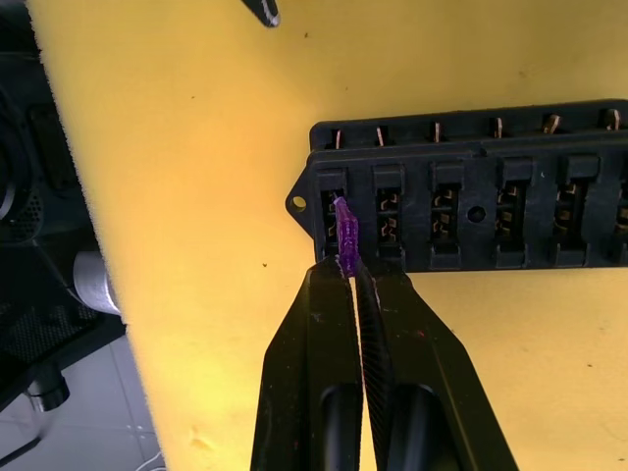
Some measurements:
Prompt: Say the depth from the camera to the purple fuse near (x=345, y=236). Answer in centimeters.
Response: 9.7 cm

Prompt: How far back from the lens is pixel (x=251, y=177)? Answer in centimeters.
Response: 12.6 cm

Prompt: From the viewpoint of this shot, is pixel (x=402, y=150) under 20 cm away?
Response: yes

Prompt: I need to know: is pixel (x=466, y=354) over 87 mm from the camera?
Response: no

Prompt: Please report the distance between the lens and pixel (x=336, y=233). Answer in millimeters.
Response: 106 mm

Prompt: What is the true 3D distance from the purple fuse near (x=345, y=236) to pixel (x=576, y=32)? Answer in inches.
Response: 3.2 in

